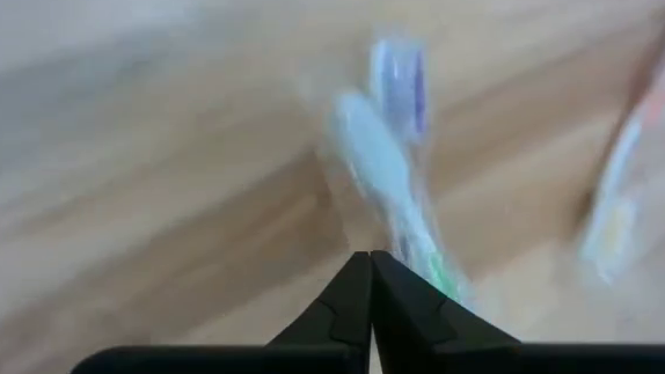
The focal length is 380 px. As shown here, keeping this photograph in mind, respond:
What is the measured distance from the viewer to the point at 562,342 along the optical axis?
0.197 meters

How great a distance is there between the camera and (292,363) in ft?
0.112

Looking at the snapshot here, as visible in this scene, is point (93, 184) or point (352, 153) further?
point (352, 153)

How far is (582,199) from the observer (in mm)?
171

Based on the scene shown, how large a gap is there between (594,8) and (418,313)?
154mm

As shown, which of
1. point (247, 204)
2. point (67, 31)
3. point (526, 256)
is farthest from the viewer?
point (526, 256)

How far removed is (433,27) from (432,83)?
1.8 centimetres

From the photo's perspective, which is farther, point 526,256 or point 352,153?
point 526,256

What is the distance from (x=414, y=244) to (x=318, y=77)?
7.0 centimetres

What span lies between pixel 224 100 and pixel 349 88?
3.9 cm

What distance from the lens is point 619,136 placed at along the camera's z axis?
6.71 inches

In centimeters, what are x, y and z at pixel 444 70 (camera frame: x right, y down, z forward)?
(3.9, -4.1, 13.1)

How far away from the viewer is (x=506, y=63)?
14.0 cm

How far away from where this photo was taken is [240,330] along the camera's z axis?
125 mm

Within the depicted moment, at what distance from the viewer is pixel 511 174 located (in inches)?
5.99

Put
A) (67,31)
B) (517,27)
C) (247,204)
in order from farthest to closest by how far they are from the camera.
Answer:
(517,27)
(247,204)
(67,31)

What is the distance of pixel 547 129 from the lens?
0.154 meters

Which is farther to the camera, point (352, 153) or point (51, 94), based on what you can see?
point (352, 153)

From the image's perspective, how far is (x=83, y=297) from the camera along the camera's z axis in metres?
0.105

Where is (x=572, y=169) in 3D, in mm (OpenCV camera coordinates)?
(107, -8, 165)

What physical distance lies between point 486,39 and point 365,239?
84mm

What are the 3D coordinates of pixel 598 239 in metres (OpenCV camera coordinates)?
(0.121, 0.024, 0.167)

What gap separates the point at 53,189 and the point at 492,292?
16.4cm
